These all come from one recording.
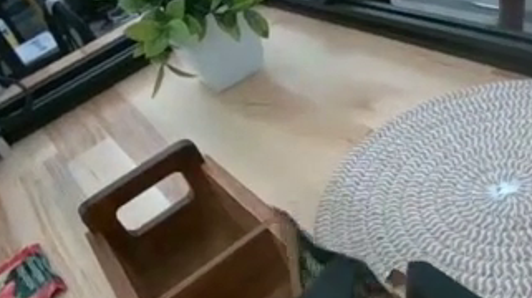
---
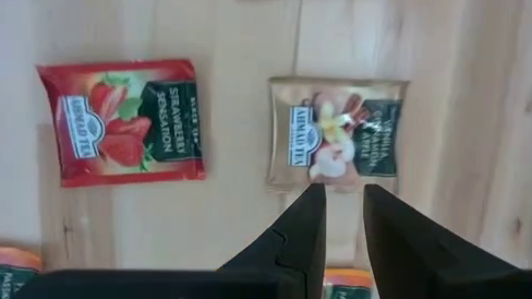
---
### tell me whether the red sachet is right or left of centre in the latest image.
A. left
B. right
A

